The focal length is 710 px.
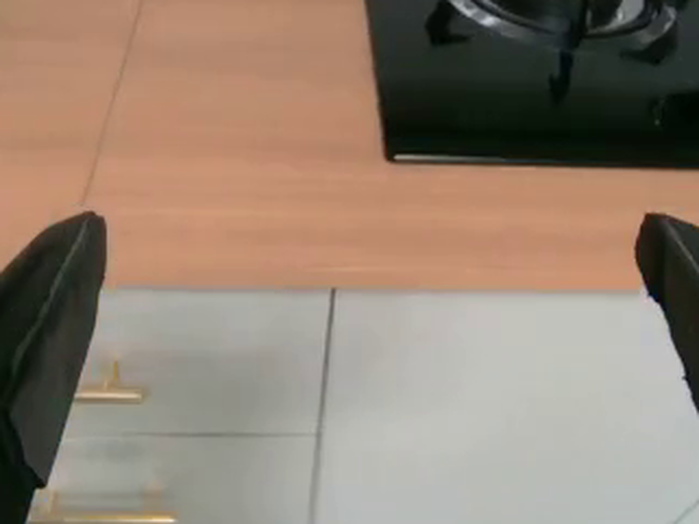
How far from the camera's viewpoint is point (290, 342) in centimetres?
52.4

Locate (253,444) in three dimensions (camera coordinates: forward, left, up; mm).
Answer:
(675, 92, -174)

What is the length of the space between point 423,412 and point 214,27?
0.381 meters

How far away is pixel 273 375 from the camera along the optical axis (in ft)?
1.868

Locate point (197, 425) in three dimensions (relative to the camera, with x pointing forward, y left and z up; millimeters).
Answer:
(631, 137, -146)

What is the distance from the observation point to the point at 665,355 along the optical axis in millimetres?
555

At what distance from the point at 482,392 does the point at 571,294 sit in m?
0.163

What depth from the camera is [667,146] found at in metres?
0.539

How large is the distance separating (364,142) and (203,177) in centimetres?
12.1

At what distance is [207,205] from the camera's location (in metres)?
0.456

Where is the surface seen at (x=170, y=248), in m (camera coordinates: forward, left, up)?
(0.430, 0.110, 0.008)

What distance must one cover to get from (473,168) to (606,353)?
18.0 cm

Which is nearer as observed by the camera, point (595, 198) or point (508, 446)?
point (595, 198)

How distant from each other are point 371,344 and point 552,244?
0.495 ft

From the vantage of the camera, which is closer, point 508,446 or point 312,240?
point 312,240

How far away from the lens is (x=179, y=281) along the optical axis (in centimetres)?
42.7

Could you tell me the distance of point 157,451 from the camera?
2.196 feet

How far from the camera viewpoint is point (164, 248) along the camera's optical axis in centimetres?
43.0

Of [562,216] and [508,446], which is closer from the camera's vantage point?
[562,216]

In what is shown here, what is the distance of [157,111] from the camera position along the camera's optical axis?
0.512 meters

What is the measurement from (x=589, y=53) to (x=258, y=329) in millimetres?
369
